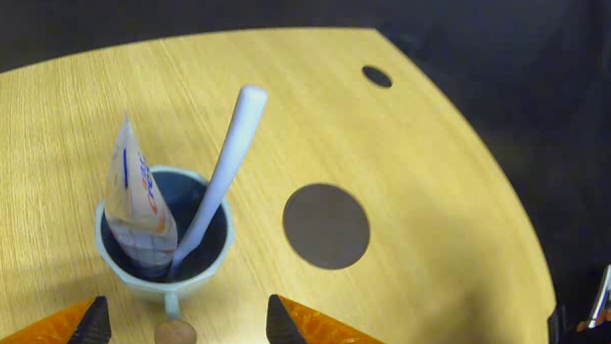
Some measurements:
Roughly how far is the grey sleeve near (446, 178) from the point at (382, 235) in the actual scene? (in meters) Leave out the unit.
no grey sleeve in this image
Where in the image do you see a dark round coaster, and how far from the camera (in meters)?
(325, 225), 0.355 m
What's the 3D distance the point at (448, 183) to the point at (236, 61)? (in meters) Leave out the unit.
0.391
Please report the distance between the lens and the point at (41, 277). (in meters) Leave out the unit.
0.202
